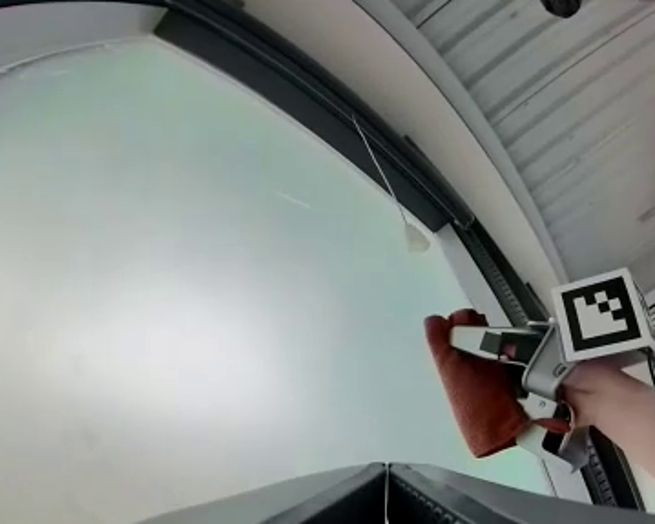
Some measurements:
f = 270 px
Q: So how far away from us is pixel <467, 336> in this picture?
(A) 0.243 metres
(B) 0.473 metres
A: (A)
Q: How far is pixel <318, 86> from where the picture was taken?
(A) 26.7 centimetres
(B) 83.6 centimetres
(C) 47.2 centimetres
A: (C)
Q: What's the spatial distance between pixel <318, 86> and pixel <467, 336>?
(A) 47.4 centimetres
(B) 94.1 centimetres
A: (A)
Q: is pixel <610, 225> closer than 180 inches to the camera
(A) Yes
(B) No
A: (A)
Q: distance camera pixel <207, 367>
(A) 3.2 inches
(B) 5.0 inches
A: (B)
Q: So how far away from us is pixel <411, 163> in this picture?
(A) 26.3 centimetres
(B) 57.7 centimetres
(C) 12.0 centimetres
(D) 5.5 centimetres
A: (B)
